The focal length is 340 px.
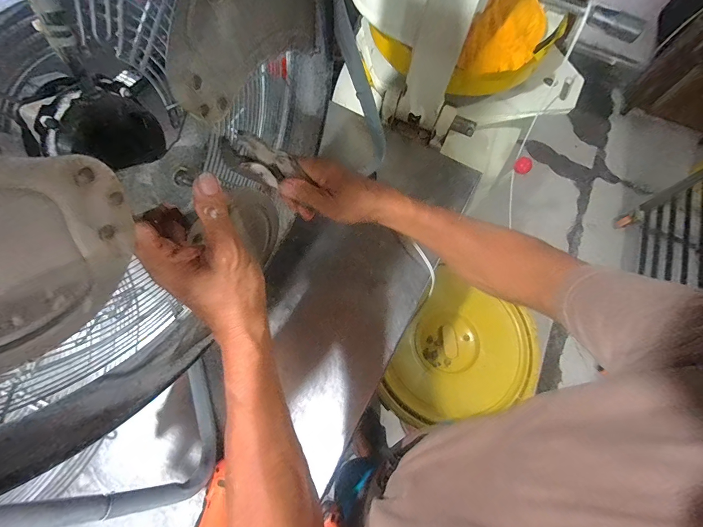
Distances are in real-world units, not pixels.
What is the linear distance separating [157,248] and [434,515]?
1.008ft

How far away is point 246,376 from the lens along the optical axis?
269mm

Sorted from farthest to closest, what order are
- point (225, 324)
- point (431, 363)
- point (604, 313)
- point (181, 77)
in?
point (431, 363) → point (604, 313) → point (225, 324) → point (181, 77)

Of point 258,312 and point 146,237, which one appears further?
point 258,312

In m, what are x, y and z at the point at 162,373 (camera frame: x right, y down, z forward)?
(-0.226, 0.131, 0.403)

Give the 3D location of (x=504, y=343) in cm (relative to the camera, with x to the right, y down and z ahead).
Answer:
(39.4, 20.7, 87.1)

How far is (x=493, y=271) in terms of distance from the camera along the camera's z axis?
390 mm

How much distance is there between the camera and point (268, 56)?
30.0cm

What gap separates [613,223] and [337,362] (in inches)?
63.90

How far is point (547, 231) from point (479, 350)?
1.061 metres

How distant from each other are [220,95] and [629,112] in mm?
2590

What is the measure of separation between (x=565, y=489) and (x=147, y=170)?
352mm

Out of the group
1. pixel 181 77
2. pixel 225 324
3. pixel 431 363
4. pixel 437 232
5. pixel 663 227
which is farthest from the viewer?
pixel 663 227

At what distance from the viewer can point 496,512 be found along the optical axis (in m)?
0.246

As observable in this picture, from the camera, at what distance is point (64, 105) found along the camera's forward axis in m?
0.238

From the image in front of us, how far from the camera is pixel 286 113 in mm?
486

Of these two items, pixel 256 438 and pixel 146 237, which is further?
pixel 256 438

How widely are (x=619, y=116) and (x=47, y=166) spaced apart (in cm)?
256.4

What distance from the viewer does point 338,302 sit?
0.581m

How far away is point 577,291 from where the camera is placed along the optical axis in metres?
0.321

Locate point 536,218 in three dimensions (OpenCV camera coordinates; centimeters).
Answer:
(90.2, -22.1, 164.2)

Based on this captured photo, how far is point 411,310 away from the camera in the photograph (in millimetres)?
578

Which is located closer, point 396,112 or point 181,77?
point 181,77
